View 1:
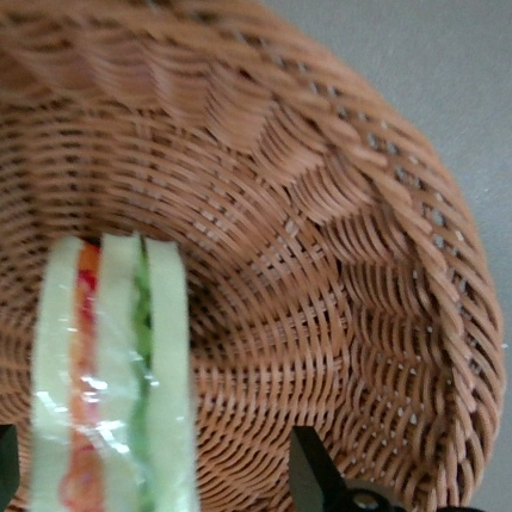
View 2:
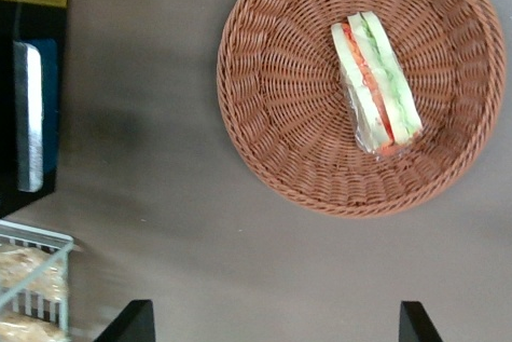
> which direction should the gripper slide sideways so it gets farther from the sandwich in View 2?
left
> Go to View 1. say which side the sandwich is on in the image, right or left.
left
